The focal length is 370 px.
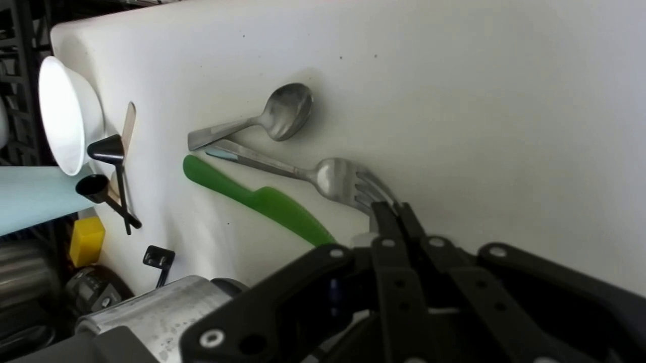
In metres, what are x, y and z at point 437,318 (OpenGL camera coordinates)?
(0.028, -0.033, -0.092)

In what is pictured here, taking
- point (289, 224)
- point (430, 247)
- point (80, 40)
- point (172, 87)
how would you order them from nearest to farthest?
point (430, 247) → point (289, 224) → point (172, 87) → point (80, 40)

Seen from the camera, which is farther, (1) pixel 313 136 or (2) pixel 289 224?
(2) pixel 289 224

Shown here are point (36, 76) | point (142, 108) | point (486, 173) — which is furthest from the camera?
point (36, 76)

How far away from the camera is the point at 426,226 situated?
0.620 ft

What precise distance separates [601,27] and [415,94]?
0.243ft

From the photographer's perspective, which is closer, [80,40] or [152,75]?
[152,75]

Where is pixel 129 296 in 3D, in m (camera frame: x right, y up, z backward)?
(-0.250, -0.144, -0.474)

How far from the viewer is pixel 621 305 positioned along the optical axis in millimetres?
95

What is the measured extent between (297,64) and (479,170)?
12.5 cm

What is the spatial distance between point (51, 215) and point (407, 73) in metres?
0.48

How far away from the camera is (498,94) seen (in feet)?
0.51

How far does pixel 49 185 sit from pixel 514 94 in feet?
1.66

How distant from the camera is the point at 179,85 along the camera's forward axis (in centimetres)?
31.8

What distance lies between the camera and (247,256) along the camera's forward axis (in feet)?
0.98

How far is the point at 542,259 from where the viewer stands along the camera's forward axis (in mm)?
116

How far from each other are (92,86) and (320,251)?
447mm

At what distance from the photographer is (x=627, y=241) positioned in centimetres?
13.7

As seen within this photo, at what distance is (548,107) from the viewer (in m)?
0.15

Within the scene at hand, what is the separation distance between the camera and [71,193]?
1.530ft

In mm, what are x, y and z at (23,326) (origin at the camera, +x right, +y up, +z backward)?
(-343, -162, -422)

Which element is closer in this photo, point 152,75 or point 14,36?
point 152,75

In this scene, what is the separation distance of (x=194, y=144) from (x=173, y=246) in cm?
13.1
